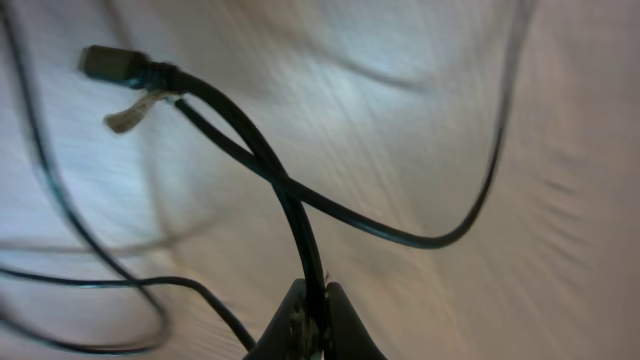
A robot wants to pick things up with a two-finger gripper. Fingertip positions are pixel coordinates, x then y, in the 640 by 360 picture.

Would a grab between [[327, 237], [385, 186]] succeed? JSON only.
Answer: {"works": true}

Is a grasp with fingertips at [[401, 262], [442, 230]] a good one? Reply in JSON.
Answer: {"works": false, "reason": "misses"}

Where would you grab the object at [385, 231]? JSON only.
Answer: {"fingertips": [[355, 234], [384, 206]]}

